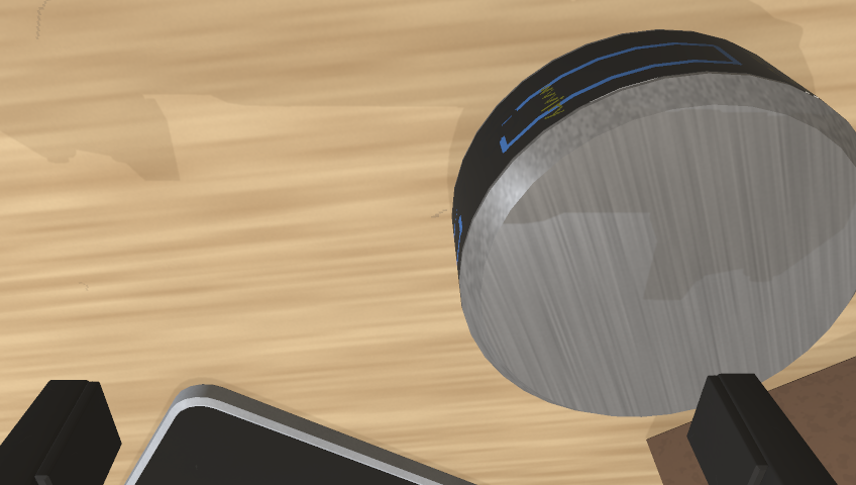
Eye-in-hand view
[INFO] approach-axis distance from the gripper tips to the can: 28mm.
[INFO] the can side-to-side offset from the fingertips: Right by 47mm.
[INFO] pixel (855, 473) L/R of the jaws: Right.
